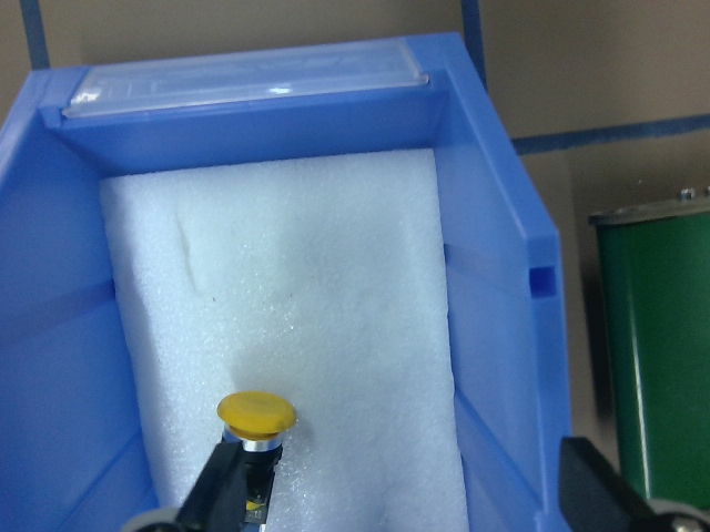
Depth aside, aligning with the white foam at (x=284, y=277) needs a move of 5.2 centimeters left and 4.0 centimeters up.
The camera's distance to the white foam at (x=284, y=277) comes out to 26.8 centimeters.
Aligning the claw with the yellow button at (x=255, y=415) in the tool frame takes 6.2 centimeters left and 2.2 centimeters down.
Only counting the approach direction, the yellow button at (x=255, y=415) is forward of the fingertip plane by 8.2 centimeters.
